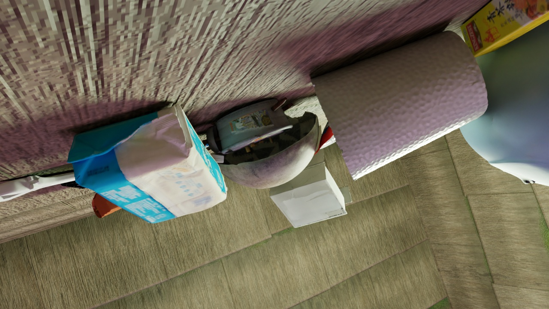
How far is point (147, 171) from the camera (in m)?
0.421
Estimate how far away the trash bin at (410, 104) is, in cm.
46.0
